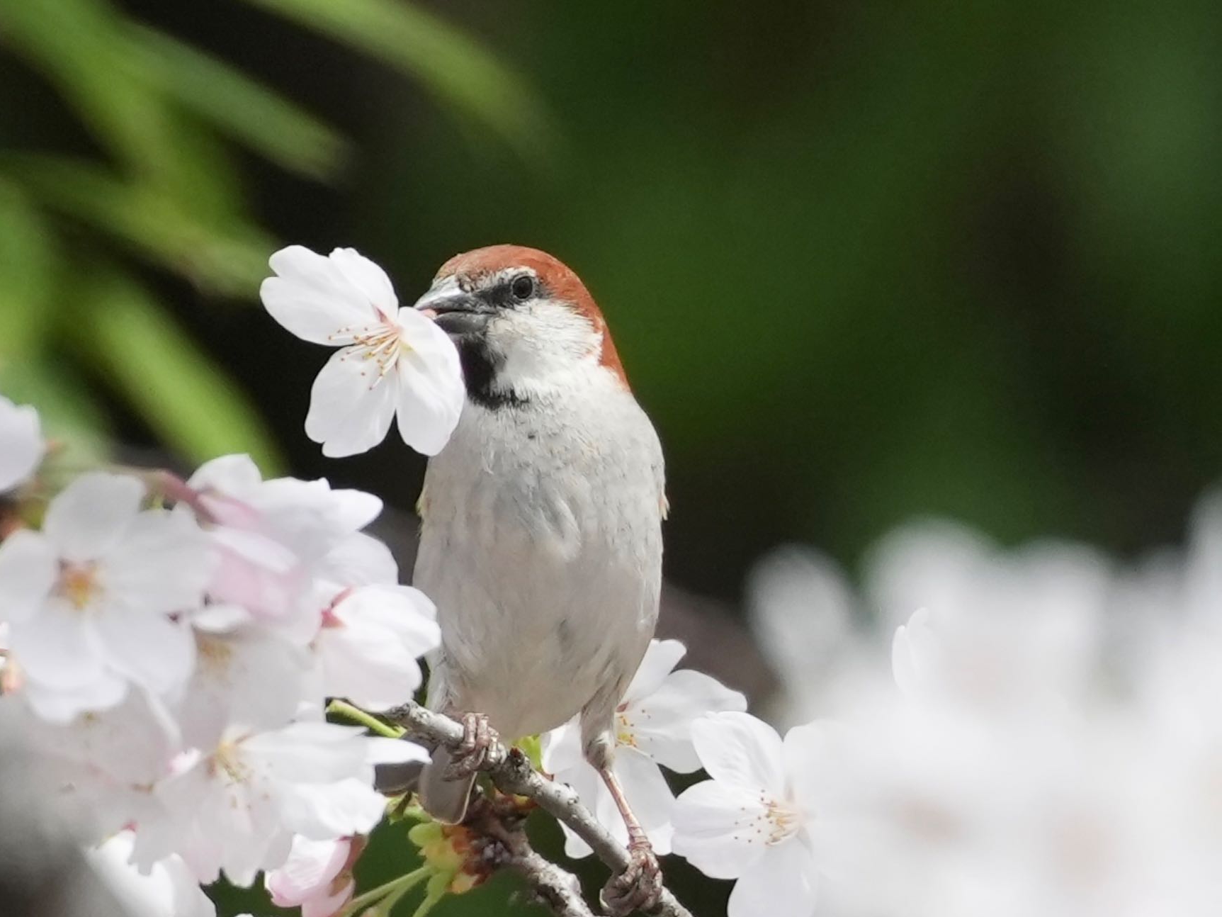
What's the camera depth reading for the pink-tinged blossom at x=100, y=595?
40.8 cm
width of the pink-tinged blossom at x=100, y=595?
3.5 cm
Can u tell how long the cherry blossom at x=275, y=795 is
4.3 cm
